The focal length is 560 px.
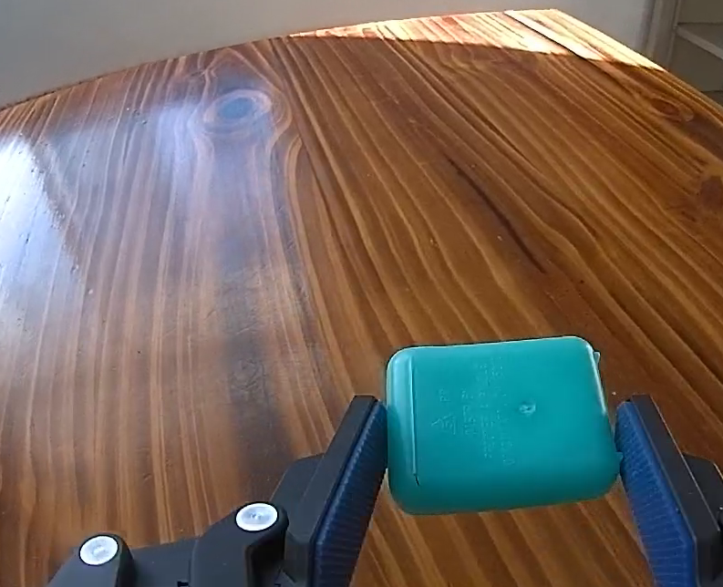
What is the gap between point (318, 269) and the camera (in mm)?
309

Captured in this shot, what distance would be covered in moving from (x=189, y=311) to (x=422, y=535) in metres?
0.17

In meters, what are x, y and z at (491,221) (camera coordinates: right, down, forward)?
(0.078, -0.043, 0.326)

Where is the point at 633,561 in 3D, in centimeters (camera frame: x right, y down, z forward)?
(9.6, 10.3, 17.4)

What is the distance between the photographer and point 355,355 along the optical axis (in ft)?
0.86

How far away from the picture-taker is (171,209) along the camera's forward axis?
1.201 feet

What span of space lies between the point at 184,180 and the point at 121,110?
0.605 ft

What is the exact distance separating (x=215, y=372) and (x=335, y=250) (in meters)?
0.10

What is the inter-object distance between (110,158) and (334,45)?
0.924ft

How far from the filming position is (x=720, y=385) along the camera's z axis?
223mm

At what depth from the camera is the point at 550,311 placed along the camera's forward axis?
271mm

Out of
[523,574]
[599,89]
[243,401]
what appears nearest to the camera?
[523,574]

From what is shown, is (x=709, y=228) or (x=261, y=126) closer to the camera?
(x=709, y=228)

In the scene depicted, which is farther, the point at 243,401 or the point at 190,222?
the point at 190,222

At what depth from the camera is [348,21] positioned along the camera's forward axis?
110.7 centimetres

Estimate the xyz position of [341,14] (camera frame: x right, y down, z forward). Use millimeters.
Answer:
(-67, -588, 1092)

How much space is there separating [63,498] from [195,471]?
0.07 metres

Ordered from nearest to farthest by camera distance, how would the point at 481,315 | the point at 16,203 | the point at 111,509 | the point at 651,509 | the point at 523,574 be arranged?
1. the point at 651,509
2. the point at 523,574
3. the point at 111,509
4. the point at 481,315
5. the point at 16,203

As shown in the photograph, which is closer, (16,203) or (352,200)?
(352,200)

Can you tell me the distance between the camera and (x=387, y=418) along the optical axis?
0.12 metres

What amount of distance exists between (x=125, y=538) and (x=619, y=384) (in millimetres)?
228

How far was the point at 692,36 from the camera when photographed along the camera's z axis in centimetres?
117.9

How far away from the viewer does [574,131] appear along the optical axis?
40.2 cm
